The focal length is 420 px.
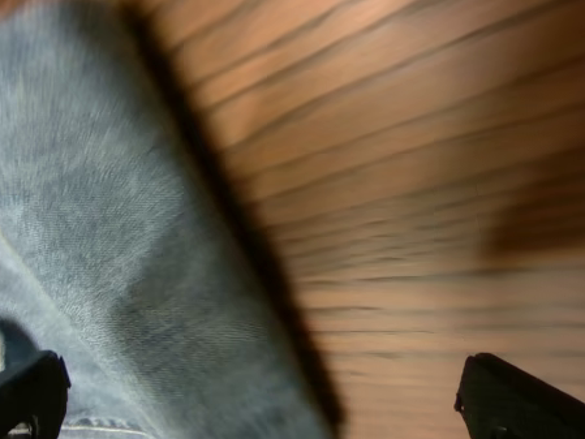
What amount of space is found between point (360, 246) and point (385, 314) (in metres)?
0.024

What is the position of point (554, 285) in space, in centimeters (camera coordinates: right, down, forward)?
(6.4, 1.6, 10.8)

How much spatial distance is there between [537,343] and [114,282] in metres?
0.121

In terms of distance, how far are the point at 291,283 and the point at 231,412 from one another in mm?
51

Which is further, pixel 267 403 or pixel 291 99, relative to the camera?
pixel 267 403

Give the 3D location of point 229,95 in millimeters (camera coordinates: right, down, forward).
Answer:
(-17, -34, 114)

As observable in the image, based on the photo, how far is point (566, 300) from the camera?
108 mm

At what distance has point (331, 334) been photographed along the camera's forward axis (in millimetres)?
140

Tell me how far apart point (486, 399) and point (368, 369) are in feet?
0.190

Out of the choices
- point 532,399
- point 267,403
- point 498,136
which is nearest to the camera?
point 532,399

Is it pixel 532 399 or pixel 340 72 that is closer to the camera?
pixel 532 399

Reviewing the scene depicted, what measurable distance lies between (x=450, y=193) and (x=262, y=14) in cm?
6.3

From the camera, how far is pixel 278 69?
0.351ft

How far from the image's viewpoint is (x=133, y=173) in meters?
0.117

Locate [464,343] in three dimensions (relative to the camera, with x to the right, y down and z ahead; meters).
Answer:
(0.049, 0.036, 0.124)

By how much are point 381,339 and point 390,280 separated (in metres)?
0.023

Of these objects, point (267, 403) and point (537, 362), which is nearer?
point (537, 362)

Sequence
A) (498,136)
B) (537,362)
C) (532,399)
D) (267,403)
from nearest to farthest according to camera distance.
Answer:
(532,399), (498,136), (537,362), (267,403)

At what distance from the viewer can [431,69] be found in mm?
95

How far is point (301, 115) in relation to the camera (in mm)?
110

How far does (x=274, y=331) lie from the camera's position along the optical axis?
0.139 m

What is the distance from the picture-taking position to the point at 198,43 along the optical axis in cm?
11.1

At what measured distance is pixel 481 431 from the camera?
90mm
